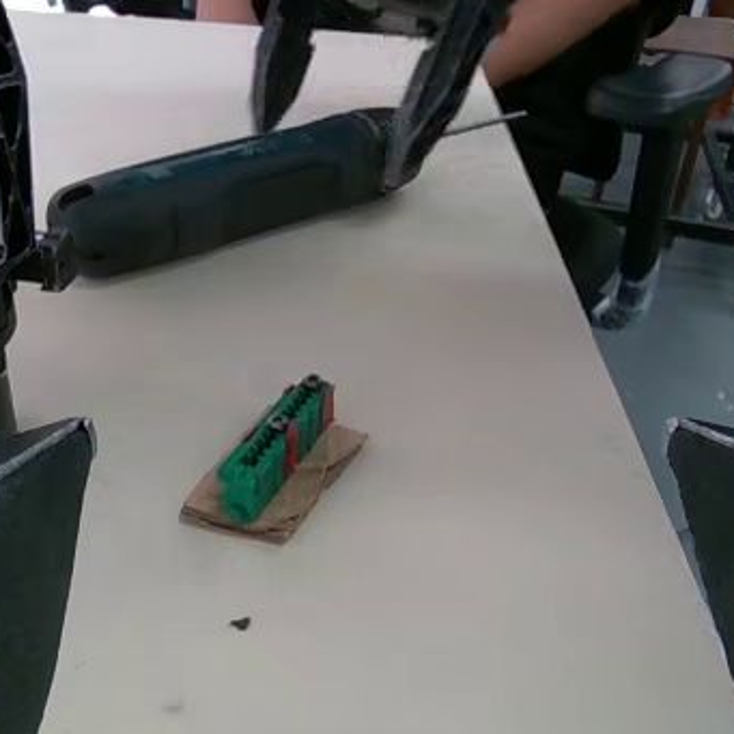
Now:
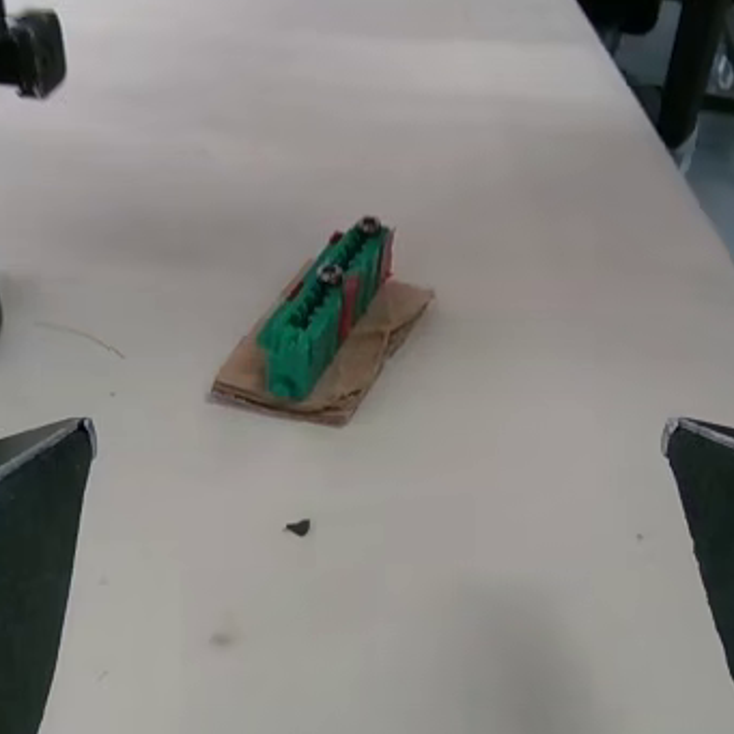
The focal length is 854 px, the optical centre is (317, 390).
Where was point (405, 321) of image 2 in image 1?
[341, 459]
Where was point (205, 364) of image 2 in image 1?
[176, 493]
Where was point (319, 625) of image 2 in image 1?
[249, 700]
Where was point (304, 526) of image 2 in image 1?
[245, 622]
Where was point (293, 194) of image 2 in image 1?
[263, 348]
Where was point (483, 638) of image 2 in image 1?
[375, 713]
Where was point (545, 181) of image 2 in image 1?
[476, 338]
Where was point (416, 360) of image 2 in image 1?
[349, 491]
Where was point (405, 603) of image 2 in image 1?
[318, 685]
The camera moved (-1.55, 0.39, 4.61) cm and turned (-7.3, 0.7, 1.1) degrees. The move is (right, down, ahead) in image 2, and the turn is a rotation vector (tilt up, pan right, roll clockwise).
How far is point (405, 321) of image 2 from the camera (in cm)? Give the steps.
In image 1: (341, 459)
Lens distortion: small
Corrected for the turn = (341, 459) rotated by (7.3, -0.7, -1.1) degrees = (331, 350)
Shift in x = 331 - 405 = -74 px
Pixels from centre = 331 - 317 = 14 px
Depth = (focal length * move right - pixels from centre * move ahead) / shift = (854 * (-1.55) - 14 * 4.61) / (-74) = (-1323.7 - 64.54) / (-74) = -1388.24 / (-74) = 18.8 cm
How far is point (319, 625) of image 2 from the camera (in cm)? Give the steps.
In image 1: (249, 700)
Lens distortion: small
Corrected for the turn = (249, 700) rotated by (7.3, -0.7, -1.1) degrees = (246, 583)
Shift in x = 246 - 319 = -73 px
Pixels from centre = 246 - 317 = -71 px
Depth = (focal length * move right - pixels from centre * move ahead) / shift = (854 * (-1.55) - (-71) * 4.61) / (-73) = (-1323.7 - (-327.31)) / (-73) = -996.39 / (-73) = 13.6 cm
